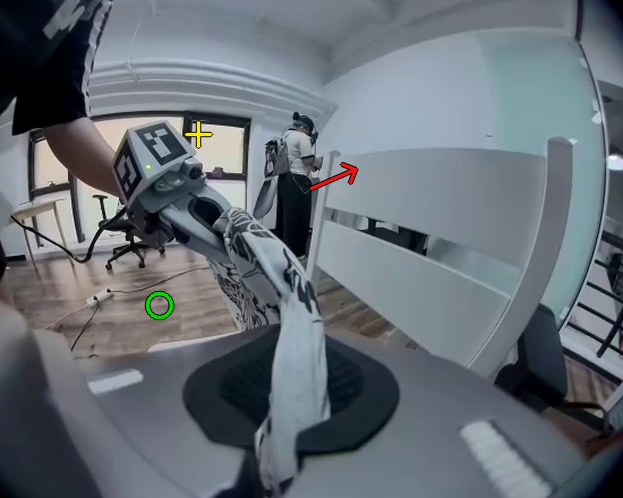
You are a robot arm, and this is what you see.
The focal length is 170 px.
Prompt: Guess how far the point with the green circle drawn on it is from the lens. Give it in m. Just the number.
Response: 0.90

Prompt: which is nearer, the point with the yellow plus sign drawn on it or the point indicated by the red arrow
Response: point indicated by the red arrow

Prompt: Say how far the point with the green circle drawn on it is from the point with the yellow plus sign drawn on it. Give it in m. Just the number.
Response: 2.19

